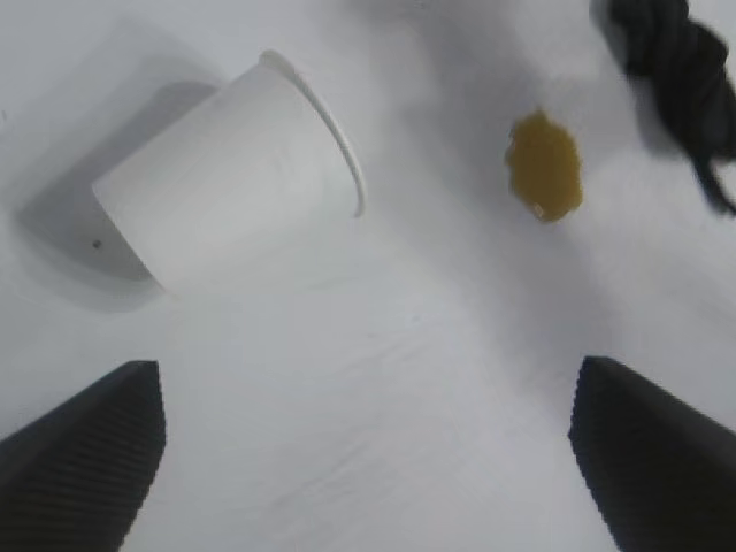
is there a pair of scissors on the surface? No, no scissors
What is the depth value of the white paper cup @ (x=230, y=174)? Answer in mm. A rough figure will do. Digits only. 181
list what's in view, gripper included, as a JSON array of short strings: ["white cup", "yellow-brown blob", "black twisted object", "white surface", "two dark gripper fingers"]
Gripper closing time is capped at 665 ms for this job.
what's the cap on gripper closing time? 665 ms
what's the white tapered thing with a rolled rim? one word Cup
